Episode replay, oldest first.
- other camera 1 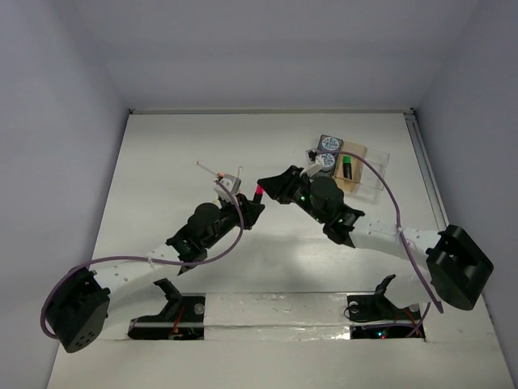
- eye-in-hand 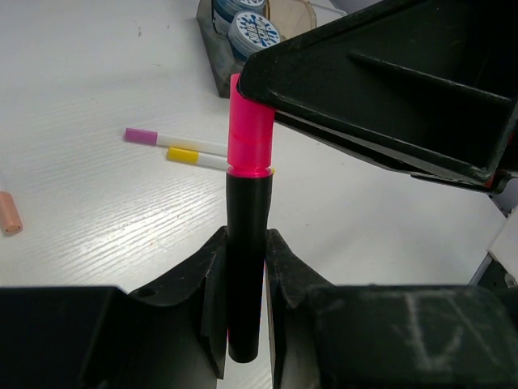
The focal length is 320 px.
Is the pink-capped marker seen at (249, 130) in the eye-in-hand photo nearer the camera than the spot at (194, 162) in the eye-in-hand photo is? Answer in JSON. {"value": true}
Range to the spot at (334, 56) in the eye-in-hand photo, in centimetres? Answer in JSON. {"value_cm": 9.5}
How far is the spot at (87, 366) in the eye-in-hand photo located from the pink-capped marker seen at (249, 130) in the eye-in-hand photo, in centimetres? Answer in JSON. {"value_cm": 8.6}
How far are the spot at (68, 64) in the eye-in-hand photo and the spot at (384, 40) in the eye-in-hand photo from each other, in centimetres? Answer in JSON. {"value_cm": 34.4}
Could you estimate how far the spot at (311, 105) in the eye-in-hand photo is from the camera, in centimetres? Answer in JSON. {"value_cm": 9.6}
